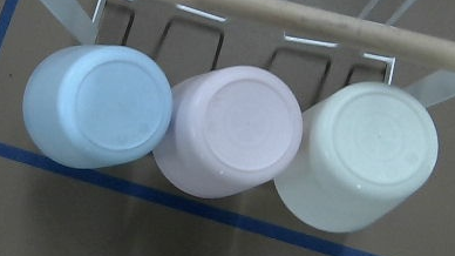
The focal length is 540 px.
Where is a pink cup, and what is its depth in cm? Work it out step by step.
Position in the image: (232, 136)
Endpoints: (207, 73), (246, 189)
Apparent size = sqrt((246 - 207)^2 + (189 - 73)^2) = 122 px
True size ≈ 5.7 cm
Distance from the camera = focal length * true size / apparent size = 540 * 5.7 / 122 = 25.2 cm
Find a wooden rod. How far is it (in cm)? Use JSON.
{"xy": [433, 52], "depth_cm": 24.1}
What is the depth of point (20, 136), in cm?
41.3
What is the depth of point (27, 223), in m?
0.402
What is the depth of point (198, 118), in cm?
25.1
